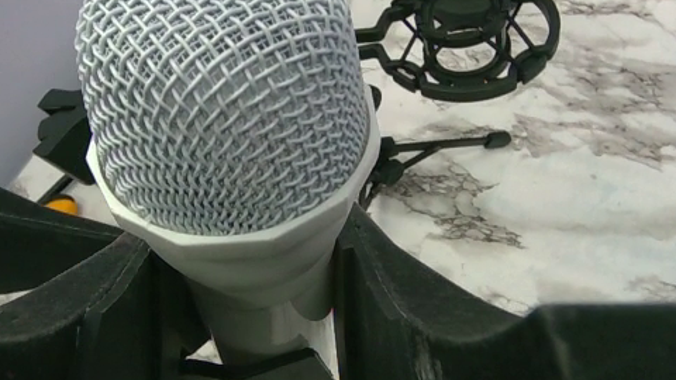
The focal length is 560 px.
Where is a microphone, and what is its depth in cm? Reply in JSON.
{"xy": [234, 145], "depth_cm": 8.4}
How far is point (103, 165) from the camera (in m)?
0.093
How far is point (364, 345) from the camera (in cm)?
10.1
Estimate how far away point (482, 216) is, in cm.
44.9
